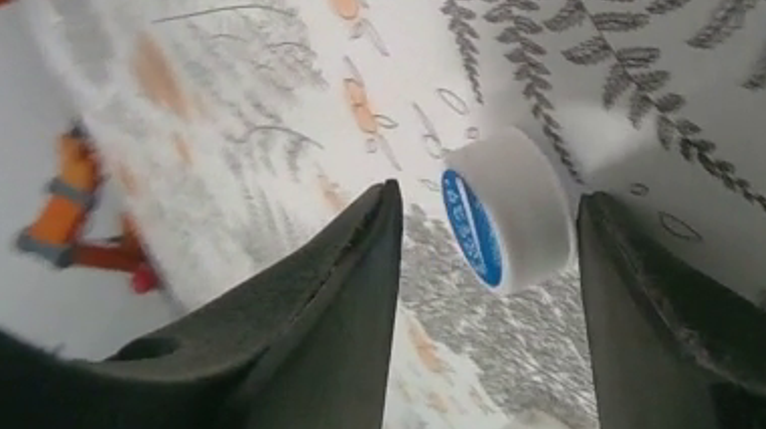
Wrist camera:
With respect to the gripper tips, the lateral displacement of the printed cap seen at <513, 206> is 4 mm to the right.
